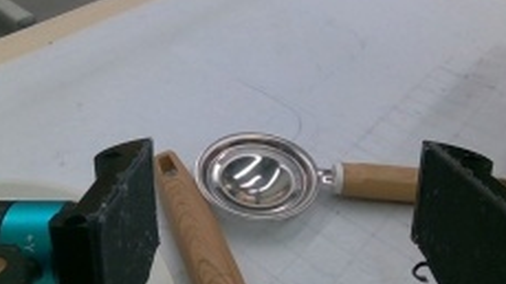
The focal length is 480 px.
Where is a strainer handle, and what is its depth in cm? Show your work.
Pixel: (199, 236)
Opposite edges: (179, 246), (219, 228)
Size in pixels = √((219 − 179)² + (246 − 228)²) = 44 px
Actual size ≈ 2.2 cm
Distance = focal length × actual size ÷ size in pixels = 480 × 2.2 ÷ 44 = 24.0 cm
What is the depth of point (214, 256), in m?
0.224
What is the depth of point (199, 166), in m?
0.285
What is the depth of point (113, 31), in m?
0.428
